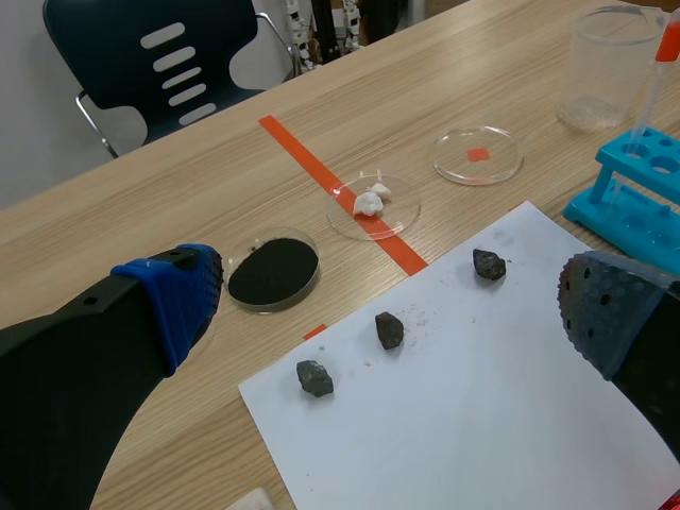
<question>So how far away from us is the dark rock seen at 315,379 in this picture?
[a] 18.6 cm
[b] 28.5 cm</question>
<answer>b</answer>
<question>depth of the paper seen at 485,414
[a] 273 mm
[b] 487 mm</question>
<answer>a</answer>
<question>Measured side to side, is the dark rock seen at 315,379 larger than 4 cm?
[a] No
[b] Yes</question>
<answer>a</answer>
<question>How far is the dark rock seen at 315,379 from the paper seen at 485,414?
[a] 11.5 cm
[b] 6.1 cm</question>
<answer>a</answer>
